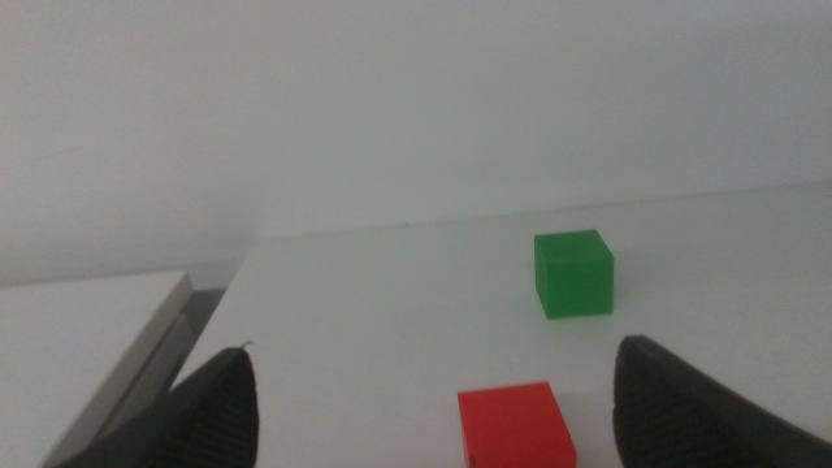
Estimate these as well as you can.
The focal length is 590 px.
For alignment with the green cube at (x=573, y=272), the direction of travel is right.
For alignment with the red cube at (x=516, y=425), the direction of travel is right.
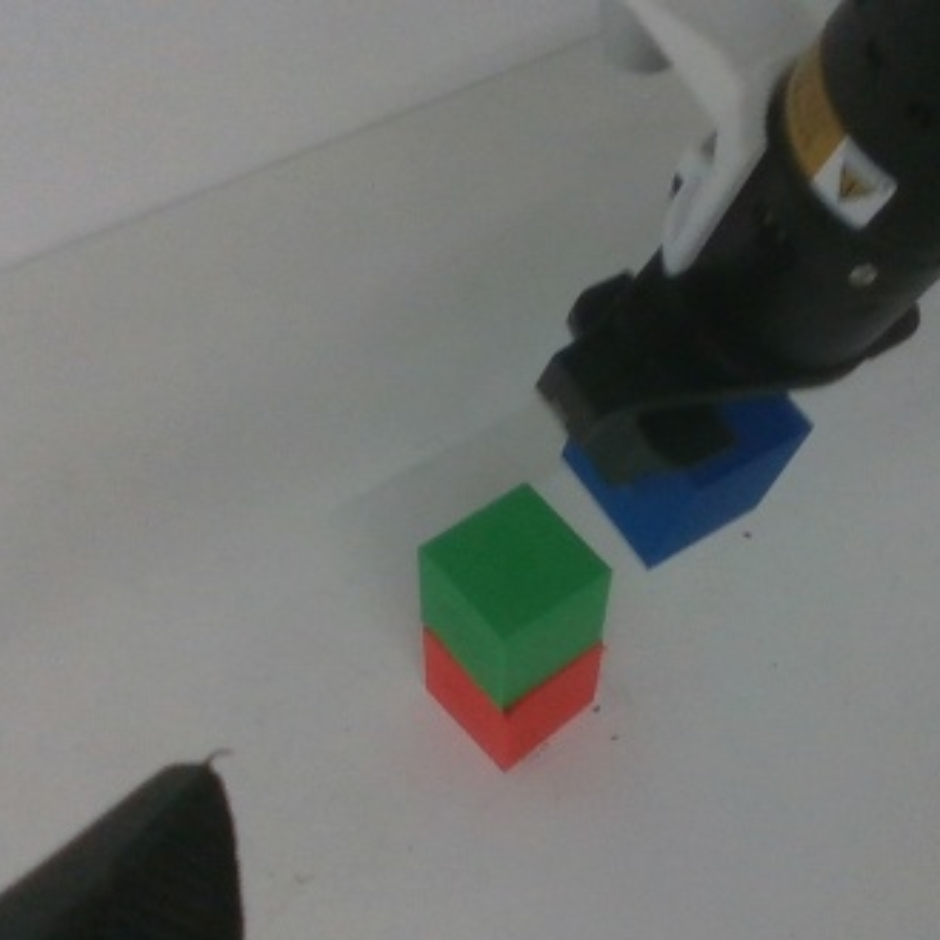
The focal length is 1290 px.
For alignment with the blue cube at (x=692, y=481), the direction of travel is right.
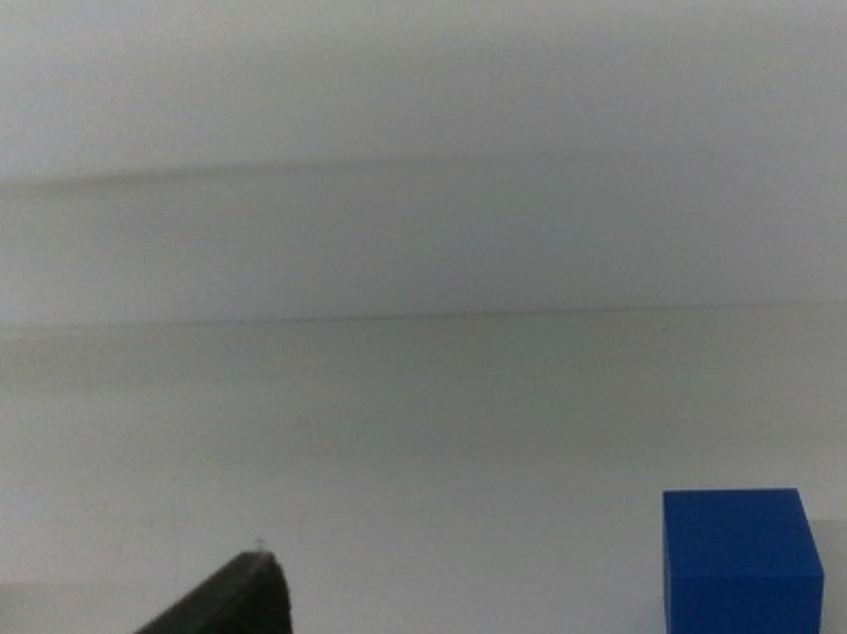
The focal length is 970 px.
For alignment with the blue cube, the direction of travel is right.
